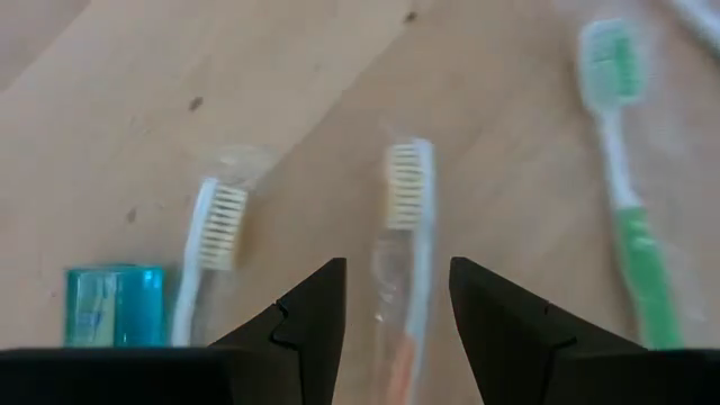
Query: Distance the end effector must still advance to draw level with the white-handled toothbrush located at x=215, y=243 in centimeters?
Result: Around 1.6 cm
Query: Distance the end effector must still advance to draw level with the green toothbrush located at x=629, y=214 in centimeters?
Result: Around 2.1 cm
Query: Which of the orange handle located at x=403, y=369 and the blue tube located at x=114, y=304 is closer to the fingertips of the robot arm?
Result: The orange handle
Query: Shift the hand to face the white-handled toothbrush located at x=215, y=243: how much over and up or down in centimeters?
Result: Left by 6.1 cm, up by 0.1 cm
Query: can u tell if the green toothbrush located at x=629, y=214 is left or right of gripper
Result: Right
